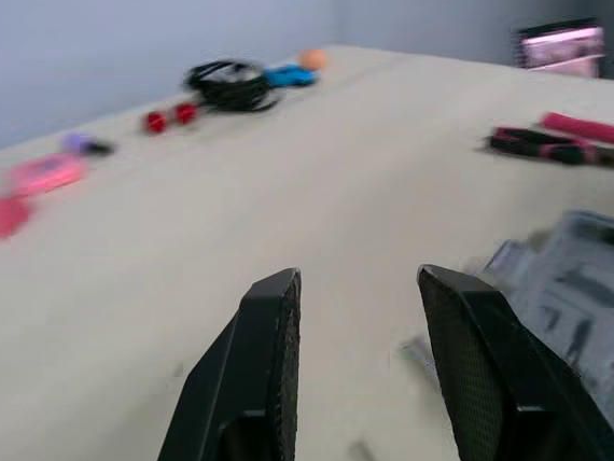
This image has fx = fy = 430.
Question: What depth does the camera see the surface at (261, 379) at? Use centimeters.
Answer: The surface at (261, 379) sits about 6.2 cm away.

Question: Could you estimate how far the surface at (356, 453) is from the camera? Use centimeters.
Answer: 18.2 cm.

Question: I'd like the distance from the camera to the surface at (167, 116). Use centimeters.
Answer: 58.3 cm from the camera.

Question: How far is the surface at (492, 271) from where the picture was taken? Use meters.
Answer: Depth: 0.260 m.

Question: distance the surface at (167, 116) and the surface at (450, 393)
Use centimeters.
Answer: About 57.7 cm apart.

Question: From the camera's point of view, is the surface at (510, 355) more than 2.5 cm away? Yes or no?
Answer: Yes

